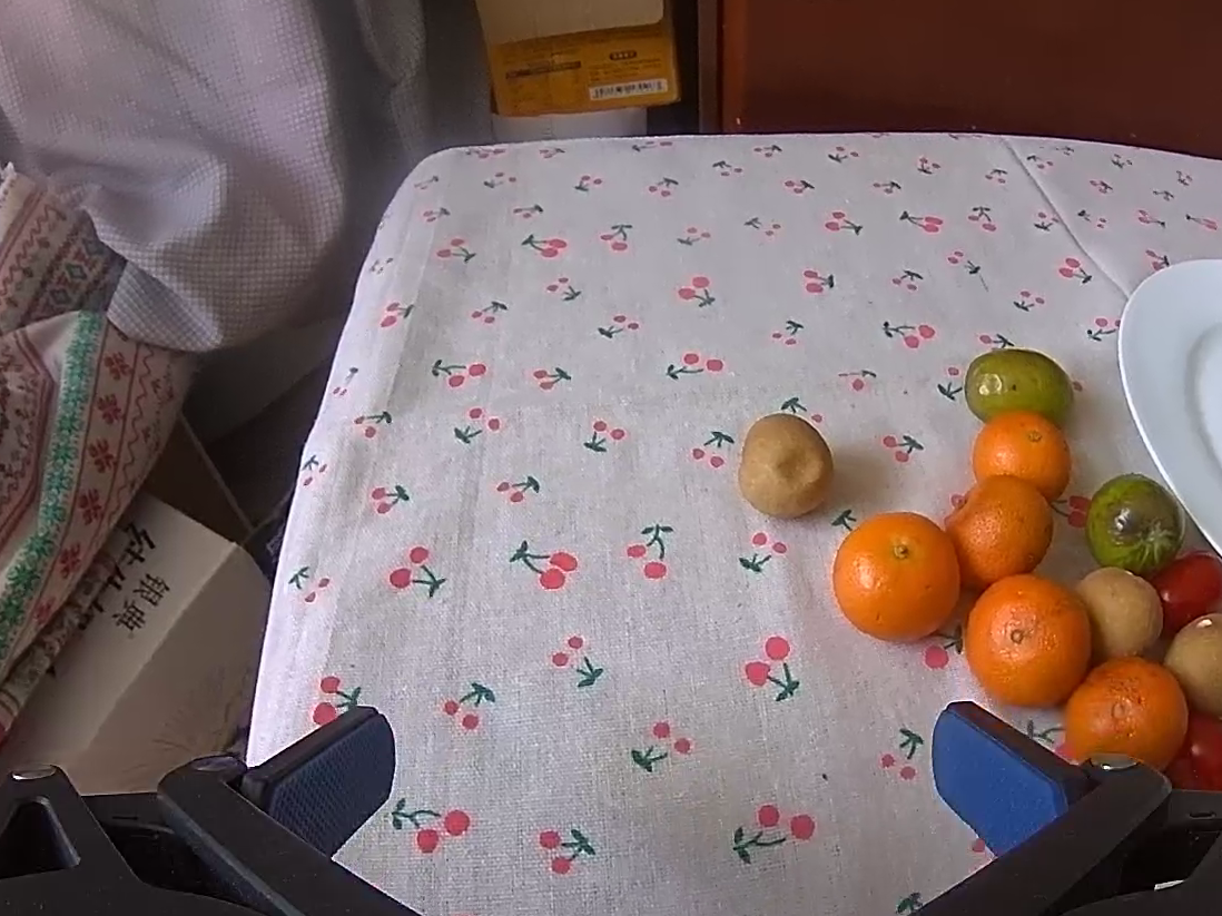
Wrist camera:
Q1. Should someone behind the camera, looking the same way, grab the red tomato @ x=1211, y=760 with their right or left hand to avoid reaching across their body?
A1. right

Q2. Nudging the orange @ x=896, y=574 so it sits further from the image's vertical centre line means moving it which way, left or right?
A2. right

Q3. Compared with panning right, does panning the camera left carry less or more chance of the orange @ x=896, y=574 blocking the middle of the view?
A3. less

